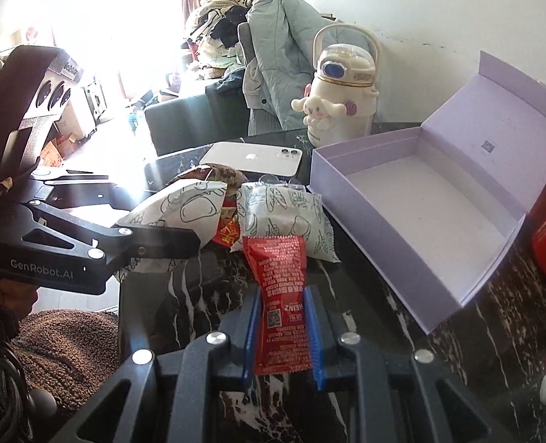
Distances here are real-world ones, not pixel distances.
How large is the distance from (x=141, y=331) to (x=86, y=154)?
272.4cm

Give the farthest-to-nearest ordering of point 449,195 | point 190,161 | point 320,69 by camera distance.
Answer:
point 190,161 > point 449,195 > point 320,69

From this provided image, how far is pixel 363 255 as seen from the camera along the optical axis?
243 mm

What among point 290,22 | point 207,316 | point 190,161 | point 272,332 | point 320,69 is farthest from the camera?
point 290,22

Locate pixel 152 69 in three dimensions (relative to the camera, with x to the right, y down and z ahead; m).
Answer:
(-1.828, -2.285, 2.832)

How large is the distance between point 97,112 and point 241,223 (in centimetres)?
375.0

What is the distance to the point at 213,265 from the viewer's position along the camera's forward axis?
9.60 inches

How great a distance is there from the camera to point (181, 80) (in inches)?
94.06

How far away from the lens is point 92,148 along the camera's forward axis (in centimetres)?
205.9

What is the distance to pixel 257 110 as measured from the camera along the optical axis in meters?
0.85

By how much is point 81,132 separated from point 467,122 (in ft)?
11.12

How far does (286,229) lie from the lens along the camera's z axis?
0.711 feet

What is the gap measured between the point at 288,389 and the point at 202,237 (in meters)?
0.14

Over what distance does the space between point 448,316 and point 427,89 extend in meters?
0.75

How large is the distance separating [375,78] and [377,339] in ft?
1.02

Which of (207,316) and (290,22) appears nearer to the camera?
(207,316)

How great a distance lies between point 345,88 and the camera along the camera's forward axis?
0.887 feet

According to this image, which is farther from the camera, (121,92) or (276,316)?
(121,92)

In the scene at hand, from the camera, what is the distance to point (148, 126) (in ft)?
3.17

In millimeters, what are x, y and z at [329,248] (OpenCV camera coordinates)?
(54, 26, 232)

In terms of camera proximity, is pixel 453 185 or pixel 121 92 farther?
pixel 121 92

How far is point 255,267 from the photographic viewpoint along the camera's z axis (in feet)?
0.43

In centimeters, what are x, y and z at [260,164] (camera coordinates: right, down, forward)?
(-1.8, -8.1, 34.3)
